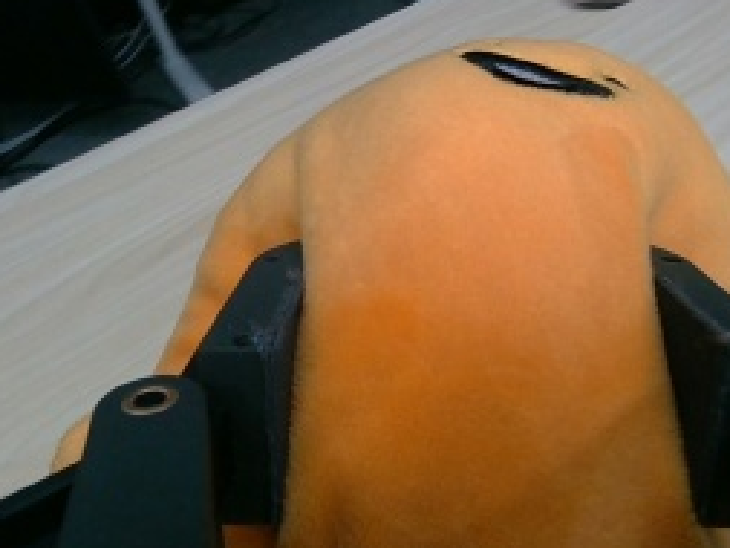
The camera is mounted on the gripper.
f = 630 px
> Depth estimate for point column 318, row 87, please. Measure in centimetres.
37.0 centimetres
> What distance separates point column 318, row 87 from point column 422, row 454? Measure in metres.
0.323 metres
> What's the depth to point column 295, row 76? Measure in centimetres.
38.5 centimetres
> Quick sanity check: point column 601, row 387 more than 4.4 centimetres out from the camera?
yes
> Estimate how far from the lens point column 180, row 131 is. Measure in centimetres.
36.9 centimetres
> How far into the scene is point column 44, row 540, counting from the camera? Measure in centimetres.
6.8 centimetres
